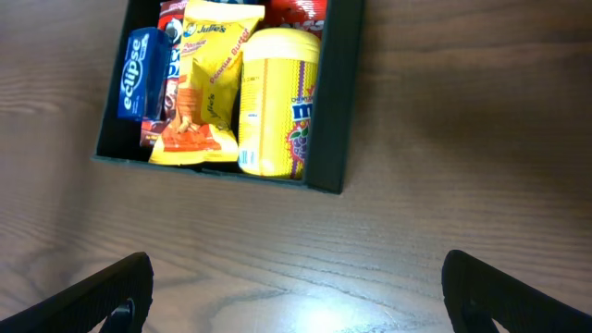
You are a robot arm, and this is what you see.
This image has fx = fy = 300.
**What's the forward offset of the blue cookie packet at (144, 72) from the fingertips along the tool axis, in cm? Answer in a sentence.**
Depth-wise, along the approach, the blue cookie packet at (144, 72) lies in front of the fingers by 18.8 cm.

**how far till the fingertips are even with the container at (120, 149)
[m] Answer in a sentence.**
Only counting the approach direction, the container at (120, 149) is forward of the fingertip plane by 0.178 m.

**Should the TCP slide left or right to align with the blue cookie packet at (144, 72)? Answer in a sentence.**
To line up with the blue cookie packet at (144, 72), the gripper must shift left.

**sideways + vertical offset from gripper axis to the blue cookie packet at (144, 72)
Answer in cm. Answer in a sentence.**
To line the gripper up with the blue cookie packet at (144, 72) in its own frame, it should move 12.6 cm left and 3.8 cm up.

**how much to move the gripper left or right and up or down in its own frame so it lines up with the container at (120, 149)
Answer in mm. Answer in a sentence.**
To center the container at (120, 149) on the tool axis, the gripper moves 157 mm left and 28 mm down.

